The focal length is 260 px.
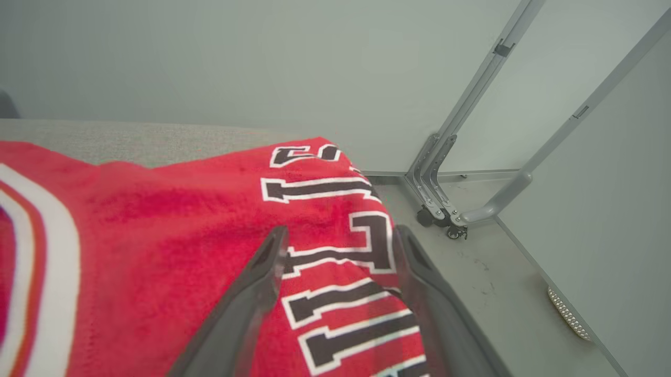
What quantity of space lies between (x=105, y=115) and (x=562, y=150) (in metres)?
1.013

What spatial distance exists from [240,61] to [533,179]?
775 millimetres

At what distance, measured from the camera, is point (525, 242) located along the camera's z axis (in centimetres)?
72.2

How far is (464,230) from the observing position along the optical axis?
804 mm

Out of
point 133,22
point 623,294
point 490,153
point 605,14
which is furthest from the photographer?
point 490,153

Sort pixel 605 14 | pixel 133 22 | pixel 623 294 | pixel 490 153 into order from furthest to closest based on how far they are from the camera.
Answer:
pixel 490 153 > pixel 605 14 > pixel 623 294 > pixel 133 22

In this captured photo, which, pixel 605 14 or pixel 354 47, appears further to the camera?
pixel 605 14

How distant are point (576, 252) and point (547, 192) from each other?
6.42 inches

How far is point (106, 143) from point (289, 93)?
0.415 meters

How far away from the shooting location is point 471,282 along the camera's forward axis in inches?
27.89

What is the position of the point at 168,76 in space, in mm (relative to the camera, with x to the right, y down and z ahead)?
(-304, -243, 466)

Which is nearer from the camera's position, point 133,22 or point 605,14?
point 133,22

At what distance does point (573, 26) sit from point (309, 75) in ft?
2.298

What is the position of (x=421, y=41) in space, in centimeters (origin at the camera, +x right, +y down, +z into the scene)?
(19.0, -36.7, 55.9)

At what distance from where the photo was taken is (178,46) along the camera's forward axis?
437 mm

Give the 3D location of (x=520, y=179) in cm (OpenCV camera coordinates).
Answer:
(52.0, -8.4, 71.2)

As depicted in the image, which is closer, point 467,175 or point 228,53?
point 228,53

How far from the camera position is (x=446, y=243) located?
78.6 centimetres

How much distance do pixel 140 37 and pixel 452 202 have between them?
92.3 centimetres

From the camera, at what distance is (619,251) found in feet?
1.734

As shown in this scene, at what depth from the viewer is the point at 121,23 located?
388 millimetres

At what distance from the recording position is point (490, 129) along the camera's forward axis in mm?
844

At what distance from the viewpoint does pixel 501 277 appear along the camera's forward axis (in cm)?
75.8
